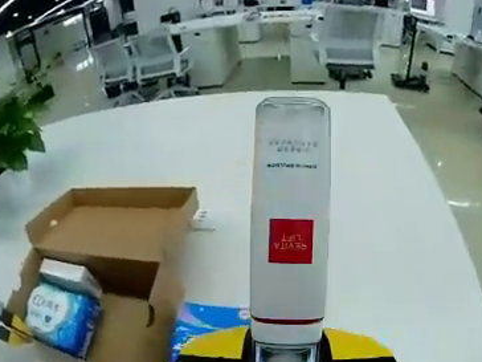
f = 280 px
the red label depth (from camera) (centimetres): 9
